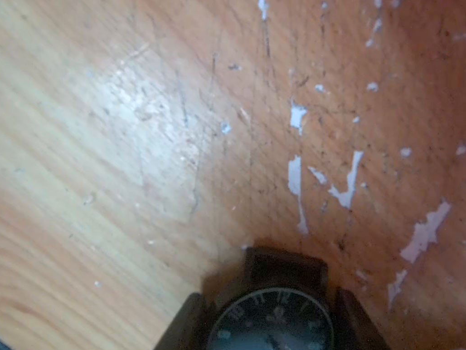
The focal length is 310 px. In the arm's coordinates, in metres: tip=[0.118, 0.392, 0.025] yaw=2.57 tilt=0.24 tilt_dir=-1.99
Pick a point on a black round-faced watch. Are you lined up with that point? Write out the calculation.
Black round-faced watch: at (249, 344)
Going straight down, the gripper lands at: (274, 308)
Error right in the image ≈ -0.006 m
Error up in the image ≈ 0.000 m
Image right, in the arm's axes = (cos(yaw), sin(yaw)) = (cos(2.57), sin(2.57)) = (-0.841, 0.541)
Image up, in the arm's axes = (-sin(yaw), cos(yaw)) = (-0.541, -0.841)
Move = error right * image right + error up * image up = -0.006 * (-0.841, 0.541) + 0.000 * (-0.541, -0.841) = (0.005, -0.003) m
New position = tip + move = (0.118, 0.392) + (0.005, -0.003) = (0.123, 0.389) m
Length of the move = sqrt(0.005^2 + (-0.003)^2) = 0.006 m
Lined up (within 0.02 m)? 0.006 < 0.02, so yes
